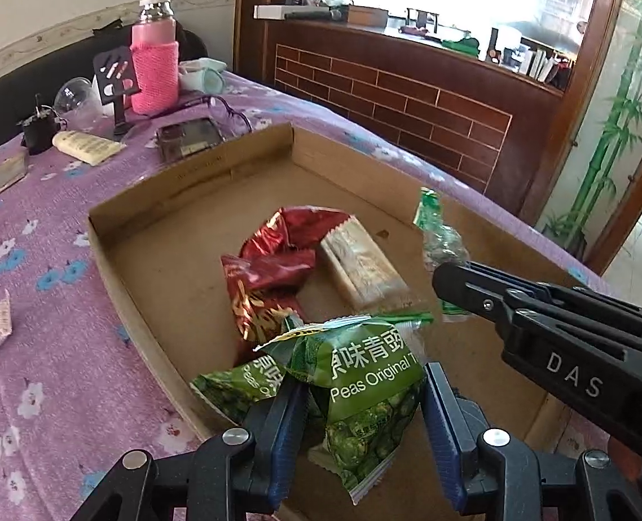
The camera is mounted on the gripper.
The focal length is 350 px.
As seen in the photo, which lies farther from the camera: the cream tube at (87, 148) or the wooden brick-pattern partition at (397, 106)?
The wooden brick-pattern partition
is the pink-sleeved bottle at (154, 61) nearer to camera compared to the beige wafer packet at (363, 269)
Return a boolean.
False
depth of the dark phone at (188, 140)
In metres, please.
About 0.353 m
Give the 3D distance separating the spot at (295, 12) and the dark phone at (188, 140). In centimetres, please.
About 105.2 cm
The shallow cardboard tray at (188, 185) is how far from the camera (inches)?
About 10.5 in
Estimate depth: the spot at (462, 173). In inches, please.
About 34.8 in
